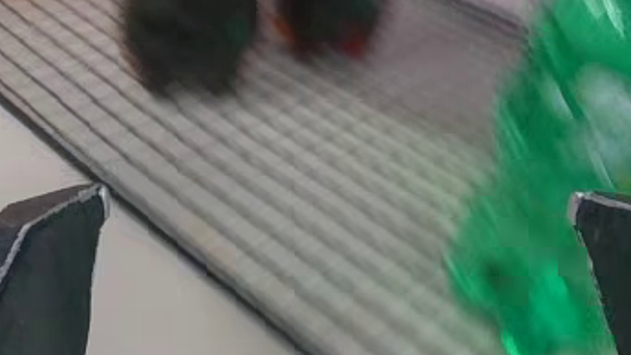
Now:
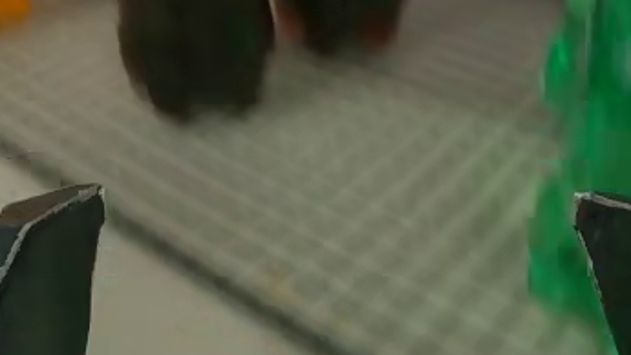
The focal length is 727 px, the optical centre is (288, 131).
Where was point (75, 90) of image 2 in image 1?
[72, 51]
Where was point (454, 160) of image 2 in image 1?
[406, 166]
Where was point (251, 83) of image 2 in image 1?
[235, 69]
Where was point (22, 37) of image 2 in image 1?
out of view
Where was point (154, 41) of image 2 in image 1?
[153, 16]
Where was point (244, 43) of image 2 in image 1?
[234, 31]
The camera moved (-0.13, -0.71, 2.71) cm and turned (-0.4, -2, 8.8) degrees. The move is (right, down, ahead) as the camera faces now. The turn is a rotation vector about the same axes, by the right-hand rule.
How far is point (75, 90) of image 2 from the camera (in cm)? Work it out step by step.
Same point in image 1: (72, 51)
Lens distortion: small
With the camera's turn undone = (72, 51) rotated by (0.4, 2, -8.8) degrees = (89, 78)
Parallax in x = 89 - 75 = 14 px
Pixels from centre = 89 - 288 = -199 px
Depth = (focal length × move right - pixels from centre × move ahead) / parallax = (727 × (-0.13) - (-199) × 2.71) / 14 = (-94.51 - (-539.29)) / 14 = 444.78 / 14 = 31.8 cm
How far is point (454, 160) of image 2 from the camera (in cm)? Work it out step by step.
Same point in image 1: (406, 166)
Lens distortion: small
With the camera's turn undone = (406, 166) rotated by (0.4, 2, -8.8) degrees = (436, 141)
Parallax in y = 141 - 160 = -19 px
Pixels from centre = 141 - 131 = 10 px
Depth = (focal length × move down - pixels from centre × move ahead) / parallax = (727 × (-0.71) - 10 × 2.71) / (-19) = (-516.17 - 27.1) / (-19) = -543.27 / (-19) = 28.6 cm
